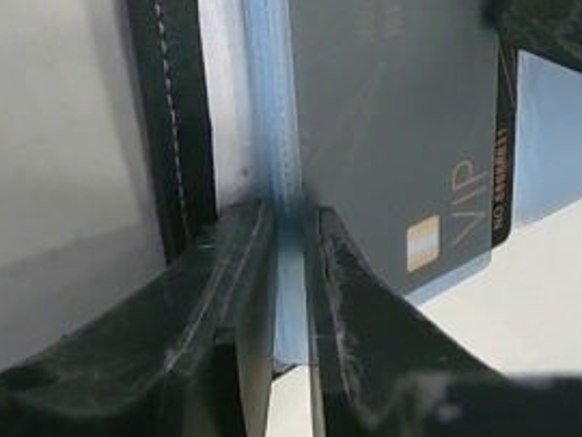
Given the point at (x=205, y=313) and the point at (x=328, y=72), return the one farther from the camera. Reply in plain English.
Answer:
That's the point at (x=328, y=72).
Given the point at (x=164, y=328) and the point at (x=572, y=149), return the one farther from the camera. Reply in plain English.
Answer:
That's the point at (x=572, y=149).
Given the point at (x=108, y=343) and the point at (x=328, y=26), return the one farther from the camera. Reply in plain English.
Answer:
That's the point at (x=328, y=26).
need distance the point at (x=328, y=72) to the point at (x=205, y=313)
(Unit: metres) Reply in plain English.
Answer:
0.061 meters
Distance of the point at (x=490, y=106) from the lens? (Unit: metres) Reply in plain English.
Answer:
The depth is 0.173 meters.
What's the distance between the point at (x=490, y=106) and the point at (x=572, y=149)? (Unit: metres) Reply in plain English.
Answer:
Estimated: 0.039 meters.
